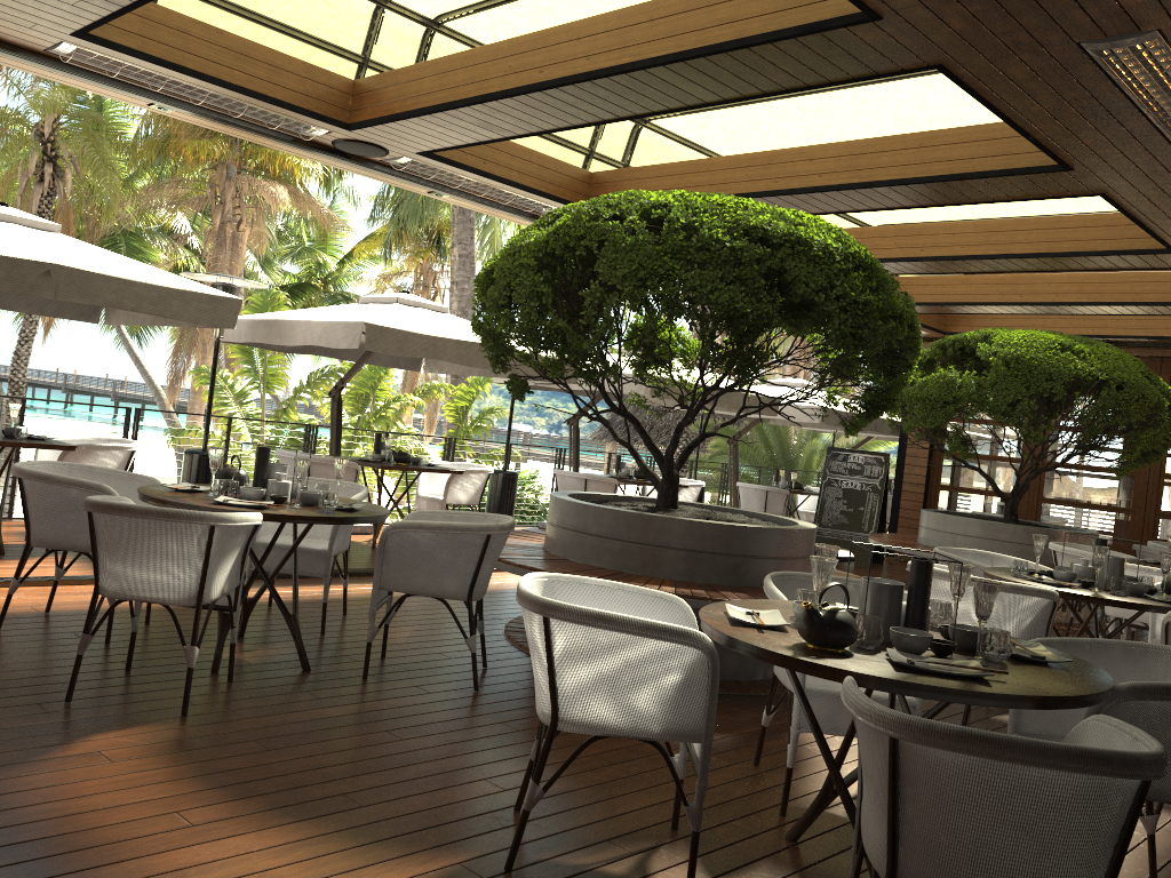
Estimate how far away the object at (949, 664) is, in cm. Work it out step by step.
Edges: (887, 655), (997, 674)
Actual span ≈ 29.0 cm
Span in pixels = √((997 − 887)² + (674 − 655)²) = 112 px
Focal length ≈ 1010 px
Depth = focal length × actual span ÷ span in pixels = 1010 × 29.0 ÷ 112 = 261.5 cm
